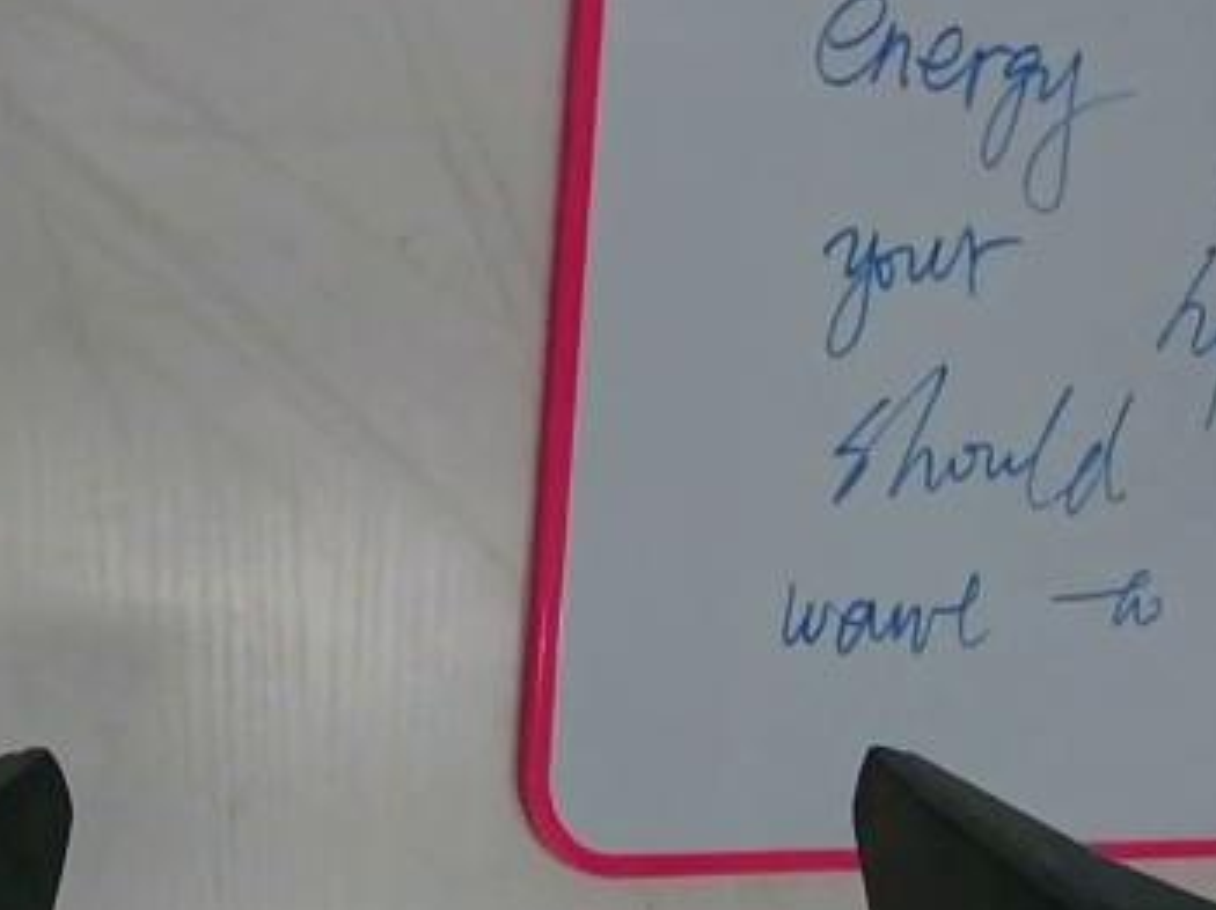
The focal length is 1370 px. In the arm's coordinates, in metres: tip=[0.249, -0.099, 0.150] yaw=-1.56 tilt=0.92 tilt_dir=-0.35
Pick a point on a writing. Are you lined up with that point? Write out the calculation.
Writing: pixel (866, 50)
Where the gripper would land if lowered straight down: (171, 673)
Gap right in the picture ≈ 0.179 m
Gap up in the picture ≈ 0.153 m
Picture right, in the arm's axes = (cos(yaw), sin(yaw)) = (cos(-1.56), sin(-1.56)) = (0.011, -1.000)
Picture up, in the arm's axes = (-sin(yaw), cos(yaw)) = (1.000, 0.011)
Move = gap right * picture right + gap up * picture up = 0.179 * (0.011, -1.000) + 0.153 * (1.000, 0.011) = (0.155, -0.177) m
Target = tip + move = (0.249, -0.099) + (0.155, -0.177) = (0.404, -0.276) m
Length of the move = sqrt(0.155^2 + (-0.177)^2) = 0.235 m
Lined up (within 0.02 m)? 0.235 >= 0.02, so no
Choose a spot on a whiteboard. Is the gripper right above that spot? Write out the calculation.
Whiteboard: pixel (1005, 356)
Where the gripper would land if lowered straight down: (171, 673)
Gap right in the picture ≈ 0.229 m
Gap up in the picture ≈ 0.079 m
Picture right, in the arm's axes = (cos(yaw), sin(yaw)) = (cos(-1.56), sin(-1.56)) = (0.011, -1.000)
Picture up, in the arm's axes = (-sin(yaw), cos(yaw)) = (1.000, 0.011)
Move = gap right * picture right + gap up * picture up = 0.229 * (0.011, -1.000) + 0.079 * (1.000, 0.011) = (0.082, -0.228) m
Target = tip + move = (0.249, -0.099) + (0.082, -0.228) = (0.331, -0.327) m
Length of the move = sqrt(0.082^2 + (-0.228)^2) = 0.242 m
Lined up (within 0.02 m)? 0.242 >= 0.02, so no
